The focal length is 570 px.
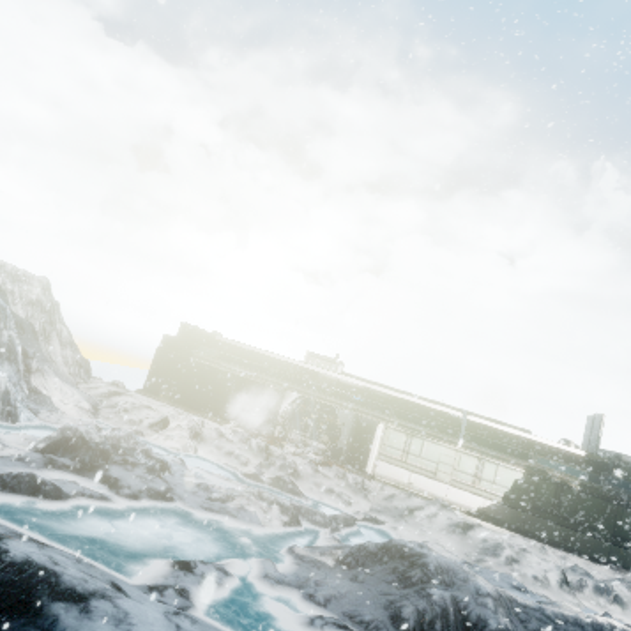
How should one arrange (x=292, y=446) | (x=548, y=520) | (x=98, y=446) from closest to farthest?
1. (x=98, y=446)
2. (x=548, y=520)
3. (x=292, y=446)

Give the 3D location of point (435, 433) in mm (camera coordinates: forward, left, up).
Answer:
(31217, -6085, -6046)

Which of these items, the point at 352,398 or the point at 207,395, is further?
the point at 352,398

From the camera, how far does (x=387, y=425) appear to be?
31202mm

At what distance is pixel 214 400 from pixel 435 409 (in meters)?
12.6

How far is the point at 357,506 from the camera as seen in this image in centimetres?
2635

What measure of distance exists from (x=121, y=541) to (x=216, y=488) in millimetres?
6270

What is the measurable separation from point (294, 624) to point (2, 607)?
19.7 feet

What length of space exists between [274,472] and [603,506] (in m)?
15.3

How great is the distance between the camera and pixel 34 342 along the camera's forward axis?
93.5 ft

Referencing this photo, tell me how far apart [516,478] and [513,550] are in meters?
5.47

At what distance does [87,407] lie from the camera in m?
26.1

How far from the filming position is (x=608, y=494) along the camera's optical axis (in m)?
28.4

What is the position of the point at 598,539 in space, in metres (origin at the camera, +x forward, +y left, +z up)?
(28.61, -12.73, -10.09)

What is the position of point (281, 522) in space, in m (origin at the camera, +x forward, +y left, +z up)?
(19.46, 1.23, -6.72)

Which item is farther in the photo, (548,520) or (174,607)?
(548,520)

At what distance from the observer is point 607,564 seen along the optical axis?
2865 cm

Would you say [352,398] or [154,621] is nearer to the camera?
[154,621]

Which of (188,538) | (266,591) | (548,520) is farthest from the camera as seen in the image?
(548,520)

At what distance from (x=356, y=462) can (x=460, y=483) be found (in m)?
5.23

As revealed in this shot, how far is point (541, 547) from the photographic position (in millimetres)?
27626

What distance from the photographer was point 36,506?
13684 millimetres

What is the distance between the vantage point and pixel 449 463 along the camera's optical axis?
3032 cm
